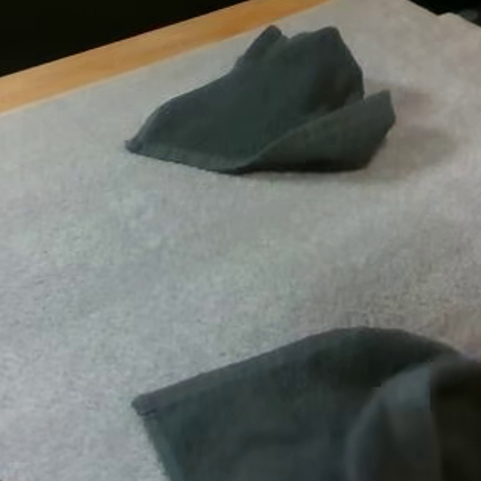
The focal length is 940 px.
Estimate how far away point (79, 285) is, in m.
0.59
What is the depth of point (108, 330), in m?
0.57
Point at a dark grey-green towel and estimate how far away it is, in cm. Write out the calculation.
Location: (292, 107)
Endpoints: (167, 102), (389, 97)
Apparent size = √((389 - 167)² + (102 - 97)²) = 222 px
Actual size ≈ 17.2 cm
Distance from the camera = focal length × actual size / apparent size = 940 × 17.2 / 222 = 72.8 cm
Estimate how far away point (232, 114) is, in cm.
71.7
